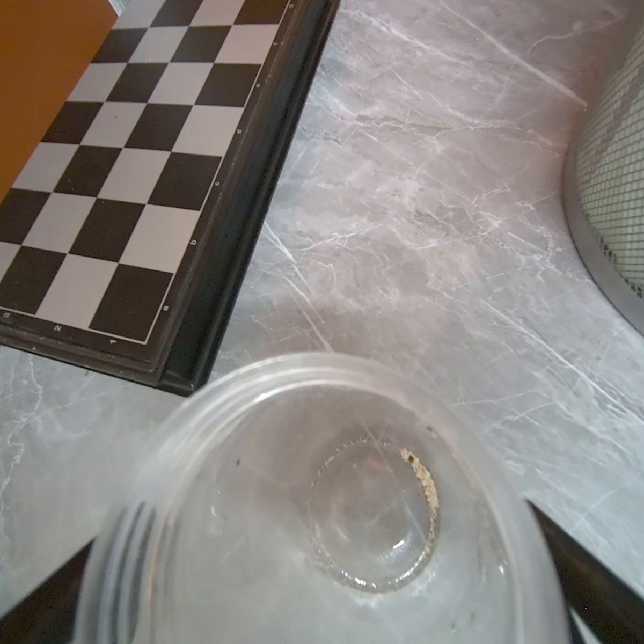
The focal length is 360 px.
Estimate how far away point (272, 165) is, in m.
0.240
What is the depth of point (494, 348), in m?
0.178
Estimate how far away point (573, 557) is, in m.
0.073
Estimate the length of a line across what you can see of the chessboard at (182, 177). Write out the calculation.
Real size ~ 16.0 cm
Edges: (47, 130), (266, 207)
Size in the image = sqrt((266 - 47)**2 + (207 - 130)**2) = 232 px
